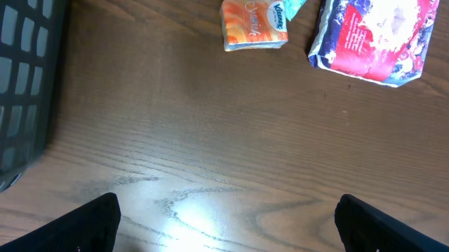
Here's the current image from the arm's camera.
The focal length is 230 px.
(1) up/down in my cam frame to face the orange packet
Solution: Up.
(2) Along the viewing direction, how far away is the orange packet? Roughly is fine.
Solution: 10 inches.
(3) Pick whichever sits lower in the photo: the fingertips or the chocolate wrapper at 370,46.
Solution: The fingertips.
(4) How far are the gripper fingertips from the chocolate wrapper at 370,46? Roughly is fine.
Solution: 10 inches.
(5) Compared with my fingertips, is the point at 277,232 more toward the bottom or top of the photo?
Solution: Bottom.
